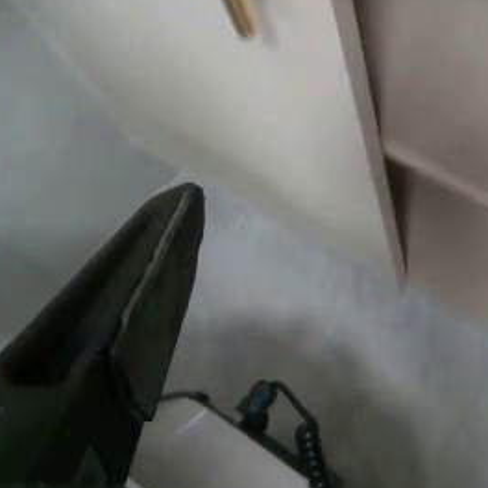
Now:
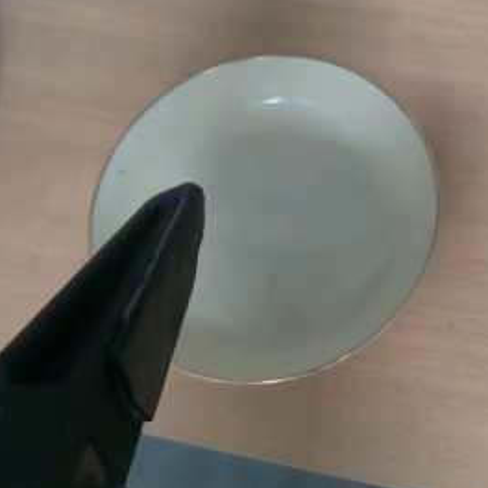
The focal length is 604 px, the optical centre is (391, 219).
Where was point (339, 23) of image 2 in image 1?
out of view
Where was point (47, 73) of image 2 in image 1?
out of view
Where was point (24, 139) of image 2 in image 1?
out of view
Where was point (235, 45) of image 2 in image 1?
out of view
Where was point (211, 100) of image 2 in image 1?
out of view
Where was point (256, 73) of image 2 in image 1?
out of view
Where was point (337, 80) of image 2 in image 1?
out of view
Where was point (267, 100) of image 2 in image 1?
out of view
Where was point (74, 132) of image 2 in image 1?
out of view
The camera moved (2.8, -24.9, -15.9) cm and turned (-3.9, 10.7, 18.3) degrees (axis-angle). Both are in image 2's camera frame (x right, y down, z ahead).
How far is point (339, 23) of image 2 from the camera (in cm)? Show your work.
Same point in image 1: out of view, so can't triangulate
Depth ≈ 32.7 cm
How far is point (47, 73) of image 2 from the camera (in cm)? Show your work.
Same point in image 1: out of view, so can't triangulate
Depth ≈ 32.2 cm
